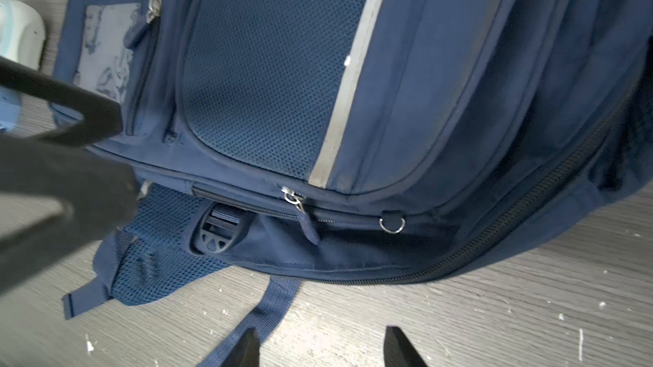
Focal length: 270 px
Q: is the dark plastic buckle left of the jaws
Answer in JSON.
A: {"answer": true}
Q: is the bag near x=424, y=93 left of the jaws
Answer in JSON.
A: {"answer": false}
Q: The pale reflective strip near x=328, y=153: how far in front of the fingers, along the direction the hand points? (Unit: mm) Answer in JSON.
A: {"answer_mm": 62}
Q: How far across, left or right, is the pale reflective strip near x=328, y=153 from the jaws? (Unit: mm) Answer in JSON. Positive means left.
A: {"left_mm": -3}
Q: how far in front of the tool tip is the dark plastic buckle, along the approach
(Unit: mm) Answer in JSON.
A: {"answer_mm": 88}
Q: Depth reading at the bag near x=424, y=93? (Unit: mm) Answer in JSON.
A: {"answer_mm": 114}
